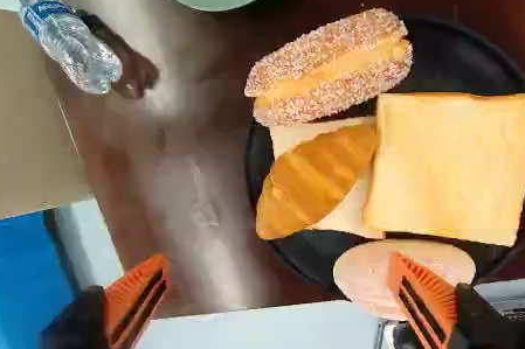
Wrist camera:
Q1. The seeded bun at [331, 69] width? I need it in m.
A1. roughly 0.059 metres

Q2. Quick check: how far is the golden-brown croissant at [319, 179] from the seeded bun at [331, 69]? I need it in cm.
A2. roughly 8.0 centimetres

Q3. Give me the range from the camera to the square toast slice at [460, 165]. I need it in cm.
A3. roughly 19.9 centimetres

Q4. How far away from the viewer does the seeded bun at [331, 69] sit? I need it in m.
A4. roughly 0.199 metres

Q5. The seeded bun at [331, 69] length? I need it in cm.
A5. roughly 12.4 centimetres

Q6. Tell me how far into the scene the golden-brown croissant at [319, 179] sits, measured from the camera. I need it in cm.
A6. roughly 22.3 centimetres

